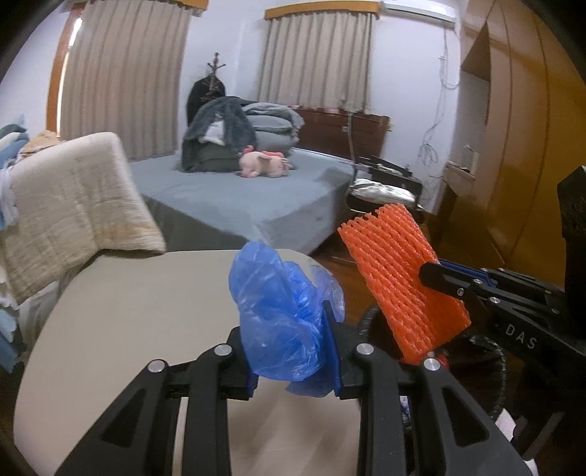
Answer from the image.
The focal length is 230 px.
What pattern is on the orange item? It is covered in small white dots.
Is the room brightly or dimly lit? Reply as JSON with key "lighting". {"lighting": "bright"}
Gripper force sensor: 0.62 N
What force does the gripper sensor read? 0.62 N
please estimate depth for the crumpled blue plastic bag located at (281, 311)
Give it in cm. Around 8.8 cm
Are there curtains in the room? Yes, there are.
